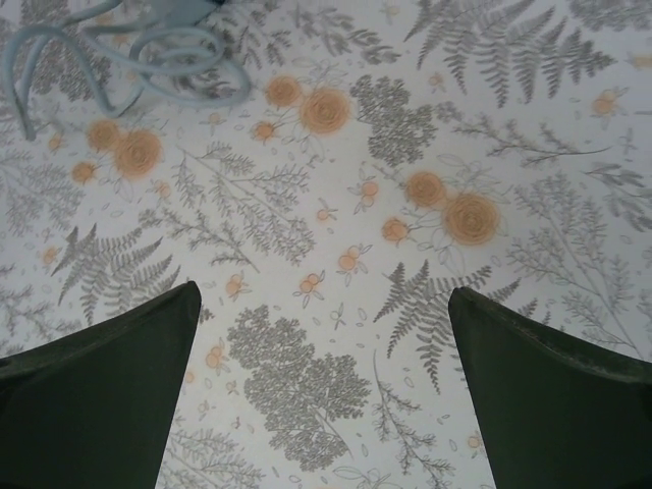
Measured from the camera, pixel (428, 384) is 11 inches away.
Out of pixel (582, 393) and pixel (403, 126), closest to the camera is pixel (582, 393).
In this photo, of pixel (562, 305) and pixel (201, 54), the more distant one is pixel (201, 54).
